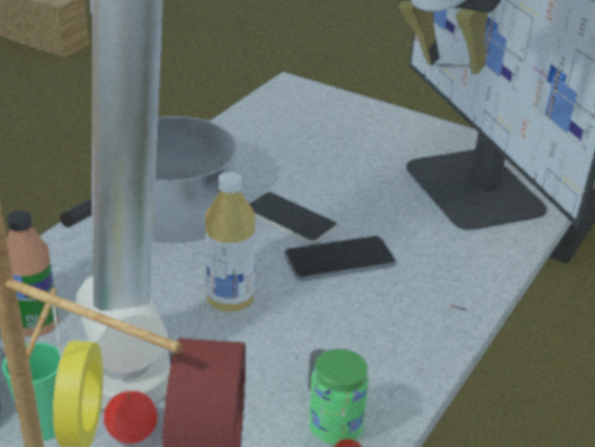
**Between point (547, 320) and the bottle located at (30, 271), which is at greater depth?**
point (547, 320)

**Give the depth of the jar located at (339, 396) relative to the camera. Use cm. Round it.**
103

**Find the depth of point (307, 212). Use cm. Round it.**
148

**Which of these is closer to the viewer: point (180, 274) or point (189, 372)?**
point (189, 372)

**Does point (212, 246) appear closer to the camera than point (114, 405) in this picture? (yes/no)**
No.

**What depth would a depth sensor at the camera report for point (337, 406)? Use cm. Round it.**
104

